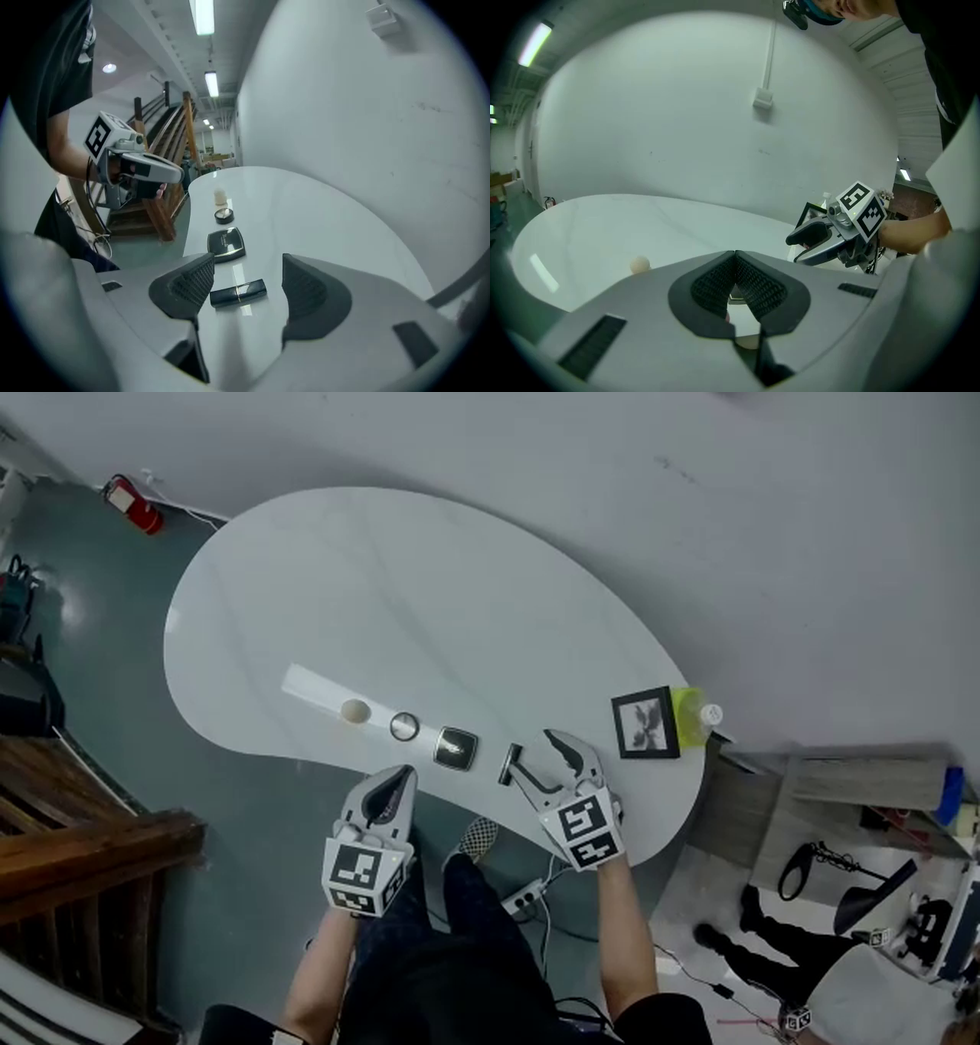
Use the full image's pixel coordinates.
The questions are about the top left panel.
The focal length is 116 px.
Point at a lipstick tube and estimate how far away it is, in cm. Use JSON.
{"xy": [239, 292], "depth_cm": 12.8}
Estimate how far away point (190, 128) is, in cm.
244.9
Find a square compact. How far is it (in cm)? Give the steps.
Pixel: (227, 242)
Endpoints: (207, 250), (243, 240)
Size in the image = √((243 − 207)² + (250 − 240)²) = 37 px
True size ≈ 6.7 cm
Depth = focal length × true size / size in the image = 116 × 6.7 / 37 = 21.0 cm
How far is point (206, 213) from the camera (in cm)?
33.2
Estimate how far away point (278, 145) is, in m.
0.926
